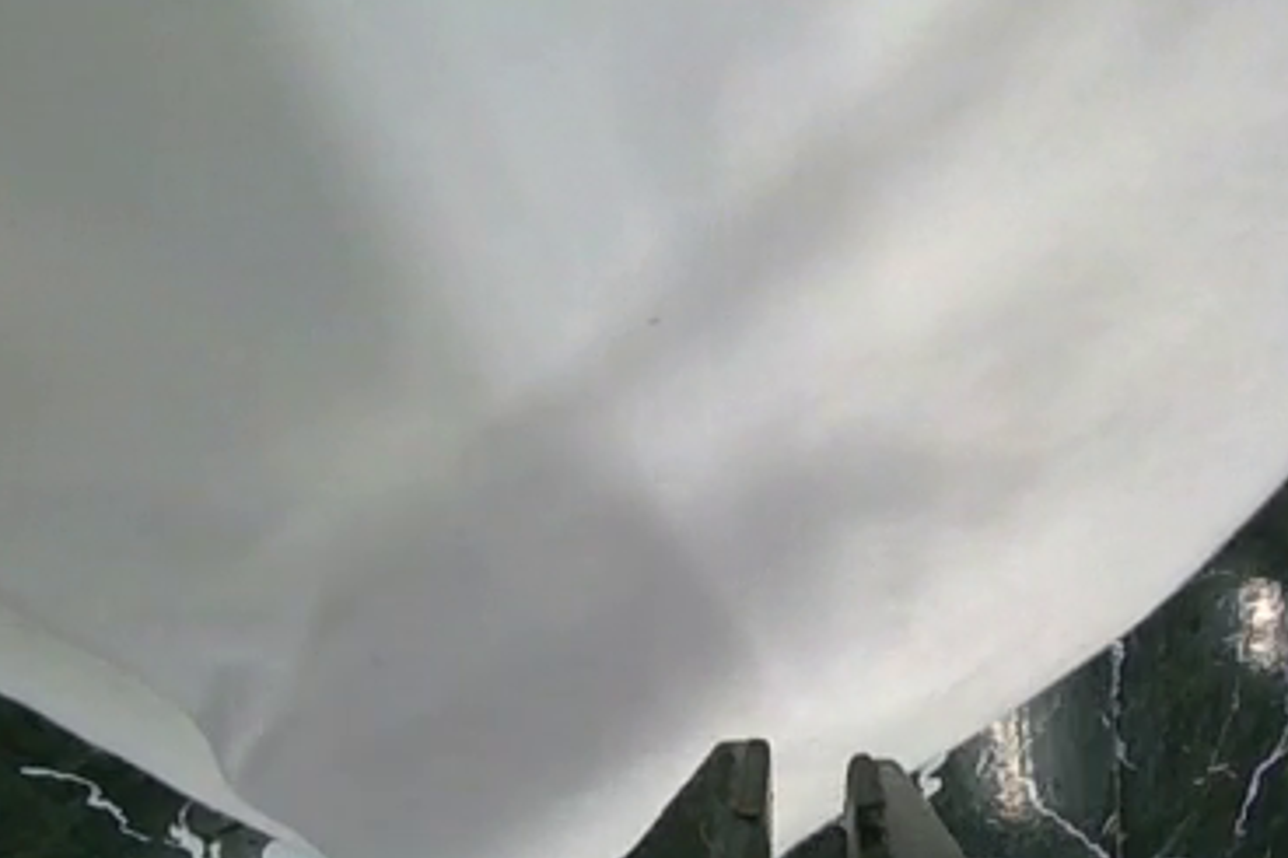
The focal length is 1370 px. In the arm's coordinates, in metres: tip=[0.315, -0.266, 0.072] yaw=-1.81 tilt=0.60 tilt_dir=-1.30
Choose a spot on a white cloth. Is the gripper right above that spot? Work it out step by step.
White cloth: at (446, 288)
Going straight down, the gripper lands at: (697, 656)
Gap right in the image ≈ -0.017 m
Gap up in the image ≈ 0.042 m
Image right, in the arm's axes = (cos(yaw), sin(yaw)) = (cos(-1.81), sin(-1.81)) = (-0.237, -0.972)
Image up, in the arm's axes = (-sin(yaw), cos(yaw)) = (0.972, -0.237)
Move = gap right × image right + gap up × image up = -0.017 × (-0.237, -0.972) + 0.042 × (0.972, -0.237) = (0.045, 0.007) m
Target = tip + move = (0.315, -0.266) + (0.045, 0.007) = (0.360, -0.259) m
Distance to move = √(0.045² + 0.007²) = 0.046 m
Lined up (within 0.02 m)? 0.046 ≥ 0.02, so no
